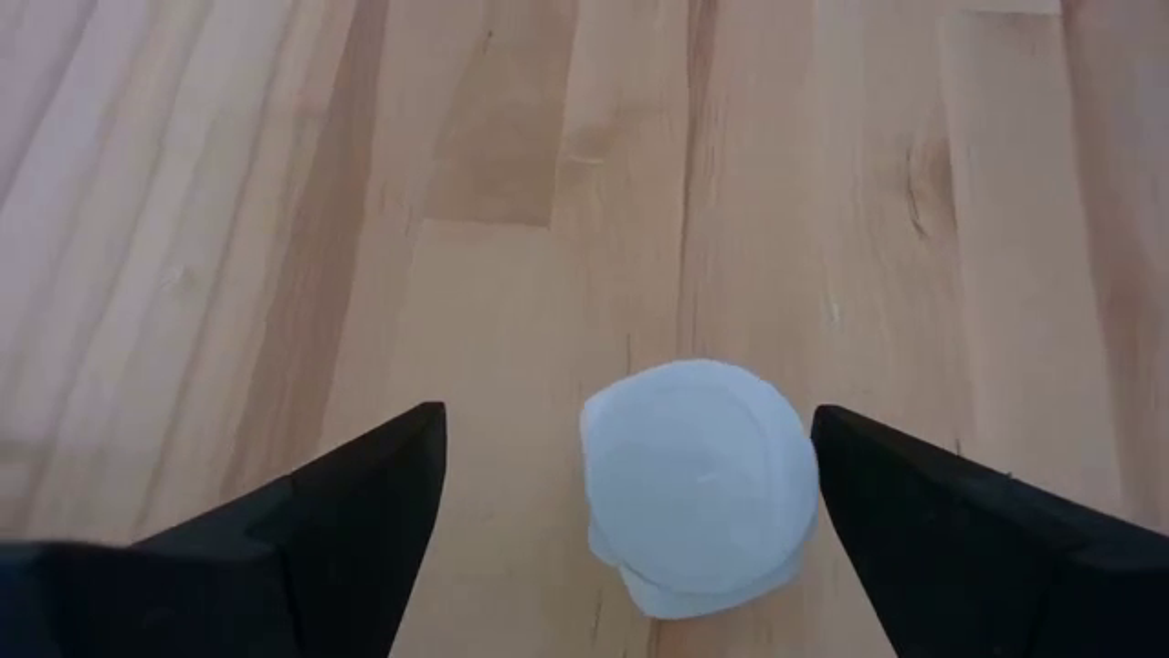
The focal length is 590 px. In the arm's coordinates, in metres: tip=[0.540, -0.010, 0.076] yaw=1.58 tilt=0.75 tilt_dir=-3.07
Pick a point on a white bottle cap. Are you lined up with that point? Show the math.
White bottle cap: pixel (700, 479)
Going straight down, the gripper lands at: (643, 437)
Offset right in the picture: about 0.009 m
Offset up in the picture: about -0.009 m
Picture right, in the arm's axes = (cos(yaw), sin(yaw)) = (cos(1.58), sin(1.58)) = (-0.009, 1.000)
Picture up, in the arm's axes = (-sin(yaw), cos(yaw)) = (-1.000, -0.009)
Move = offset right * picture right + offset up * picture up = 0.009 * (-0.009, 1.000) + (-0.009) * (-1.000, -0.009) = (0.009, 0.009) m
Target = tip + move = (0.540, -0.010) + (0.009, 0.009) = (0.549, -0.001) m
Length of the move = sqrt(0.009^2 + 0.009^2) = 0.013 m
Lined up (within 0.02 m)? 0.013 < 0.02, so yes
